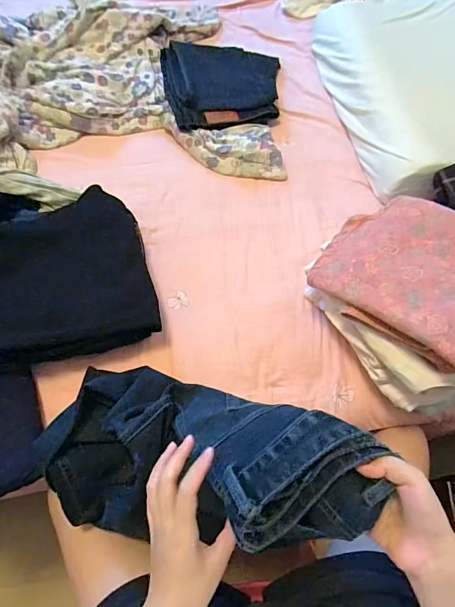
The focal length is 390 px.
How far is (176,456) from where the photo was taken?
0.383 meters

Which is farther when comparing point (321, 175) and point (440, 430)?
point (321, 175)

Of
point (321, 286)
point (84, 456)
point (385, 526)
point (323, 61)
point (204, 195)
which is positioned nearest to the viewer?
point (385, 526)

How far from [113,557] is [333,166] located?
81.9 centimetres

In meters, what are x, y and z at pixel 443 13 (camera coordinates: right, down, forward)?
(0.494, -0.663, 0.893)

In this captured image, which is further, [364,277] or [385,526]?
[364,277]

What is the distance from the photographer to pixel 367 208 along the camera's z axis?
77.8 centimetres

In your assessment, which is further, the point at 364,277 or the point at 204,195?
the point at 204,195

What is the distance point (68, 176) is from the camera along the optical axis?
833 millimetres

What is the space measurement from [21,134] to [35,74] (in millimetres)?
155

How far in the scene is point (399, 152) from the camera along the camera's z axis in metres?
0.744

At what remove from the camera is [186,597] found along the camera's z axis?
0.327m

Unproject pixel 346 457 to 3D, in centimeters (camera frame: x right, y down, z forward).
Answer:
(10.1, 13.1, 33.2)

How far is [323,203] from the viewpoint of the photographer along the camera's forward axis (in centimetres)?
80.3

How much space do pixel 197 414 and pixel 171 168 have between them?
1.912 ft

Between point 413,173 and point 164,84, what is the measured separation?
0.593 metres

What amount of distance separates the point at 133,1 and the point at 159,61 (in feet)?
0.737

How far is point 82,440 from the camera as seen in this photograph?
0.514m

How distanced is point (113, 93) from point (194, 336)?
62.3 cm

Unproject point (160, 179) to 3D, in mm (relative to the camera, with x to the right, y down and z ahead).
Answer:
(-145, -267, 841)

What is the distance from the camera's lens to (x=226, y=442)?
0.392 metres

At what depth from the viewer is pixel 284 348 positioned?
2.155 ft

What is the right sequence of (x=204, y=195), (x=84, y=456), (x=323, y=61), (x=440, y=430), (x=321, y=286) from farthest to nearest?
(x=323, y=61), (x=204, y=195), (x=440, y=430), (x=321, y=286), (x=84, y=456)
